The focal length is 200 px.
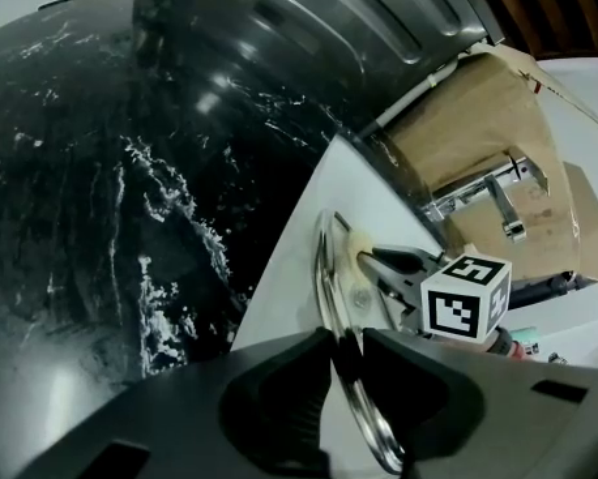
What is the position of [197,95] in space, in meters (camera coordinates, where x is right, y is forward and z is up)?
(-0.063, 0.098, 0.082)

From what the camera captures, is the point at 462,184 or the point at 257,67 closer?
the point at 257,67

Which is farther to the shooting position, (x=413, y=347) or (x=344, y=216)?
(x=344, y=216)

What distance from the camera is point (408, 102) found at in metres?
0.336

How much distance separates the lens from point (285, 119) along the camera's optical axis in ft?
0.443

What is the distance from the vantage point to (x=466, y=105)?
0.216 m

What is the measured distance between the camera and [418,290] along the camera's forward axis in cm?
19.4

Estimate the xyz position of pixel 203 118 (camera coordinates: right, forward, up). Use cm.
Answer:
(-5.5, 9.6, 6.5)

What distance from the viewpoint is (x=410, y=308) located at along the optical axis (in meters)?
0.195

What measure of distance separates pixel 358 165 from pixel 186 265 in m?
0.229

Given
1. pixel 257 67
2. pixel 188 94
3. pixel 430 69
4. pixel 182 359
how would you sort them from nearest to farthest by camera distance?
pixel 182 359, pixel 188 94, pixel 257 67, pixel 430 69

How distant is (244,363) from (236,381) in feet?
0.040

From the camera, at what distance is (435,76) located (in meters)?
0.273

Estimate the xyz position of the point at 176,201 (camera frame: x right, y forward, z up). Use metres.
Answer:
(-0.050, 0.077, 0.015)

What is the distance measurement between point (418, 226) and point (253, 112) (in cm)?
27.3

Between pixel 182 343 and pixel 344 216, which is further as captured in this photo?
pixel 344 216

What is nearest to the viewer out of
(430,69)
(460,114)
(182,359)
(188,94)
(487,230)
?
(182,359)

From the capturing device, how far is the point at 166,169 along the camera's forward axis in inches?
3.09

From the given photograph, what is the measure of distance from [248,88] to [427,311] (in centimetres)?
25.2

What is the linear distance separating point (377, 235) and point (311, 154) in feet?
0.710

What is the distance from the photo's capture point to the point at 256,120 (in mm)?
118

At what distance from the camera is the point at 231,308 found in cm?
7.5

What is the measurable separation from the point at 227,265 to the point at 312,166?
89 mm
